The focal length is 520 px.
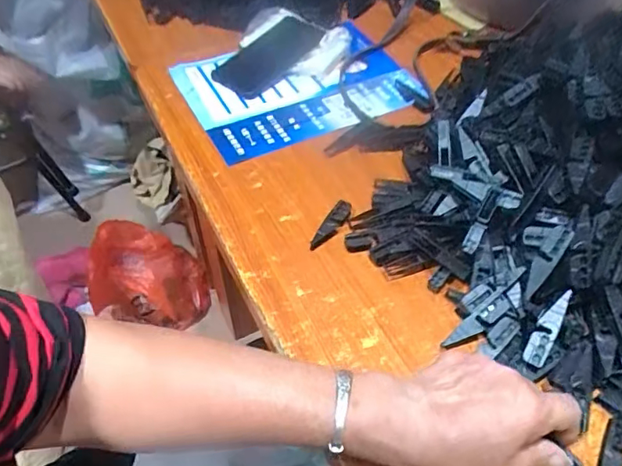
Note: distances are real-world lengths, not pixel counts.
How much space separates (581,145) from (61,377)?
430mm

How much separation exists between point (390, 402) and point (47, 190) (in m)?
1.200

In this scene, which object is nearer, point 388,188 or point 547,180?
point 547,180

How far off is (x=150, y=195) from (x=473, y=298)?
906 millimetres

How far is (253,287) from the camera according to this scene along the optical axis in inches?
18.74

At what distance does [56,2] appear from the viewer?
1.171 meters

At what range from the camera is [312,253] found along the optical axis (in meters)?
0.496

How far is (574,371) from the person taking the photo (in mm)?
399

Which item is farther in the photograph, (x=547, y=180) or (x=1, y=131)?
(x=1, y=131)

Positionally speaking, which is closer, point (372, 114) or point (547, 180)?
point (547, 180)

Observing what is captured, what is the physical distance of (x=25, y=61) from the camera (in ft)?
3.233

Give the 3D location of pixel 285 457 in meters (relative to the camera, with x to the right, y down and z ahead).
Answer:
(-0.023, 0.210, 0.486)

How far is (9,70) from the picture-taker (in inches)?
39.73

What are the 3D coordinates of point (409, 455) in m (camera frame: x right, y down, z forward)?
(0.059, 0.133, 0.309)

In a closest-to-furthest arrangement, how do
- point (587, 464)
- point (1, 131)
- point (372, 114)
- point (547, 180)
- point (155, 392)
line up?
point (155, 392) < point (587, 464) < point (547, 180) < point (372, 114) < point (1, 131)

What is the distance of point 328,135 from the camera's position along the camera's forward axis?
1.993 feet

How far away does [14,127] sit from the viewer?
42.09 inches

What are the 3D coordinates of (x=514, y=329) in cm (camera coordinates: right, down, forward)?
(16.8, 8.0, 43.0)

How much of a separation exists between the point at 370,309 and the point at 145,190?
859 mm

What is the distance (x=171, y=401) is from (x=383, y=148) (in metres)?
0.380

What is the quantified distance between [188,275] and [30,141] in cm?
43.9

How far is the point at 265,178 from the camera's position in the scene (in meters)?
0.561

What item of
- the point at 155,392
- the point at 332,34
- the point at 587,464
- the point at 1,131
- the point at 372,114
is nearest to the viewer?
the point at 155,392
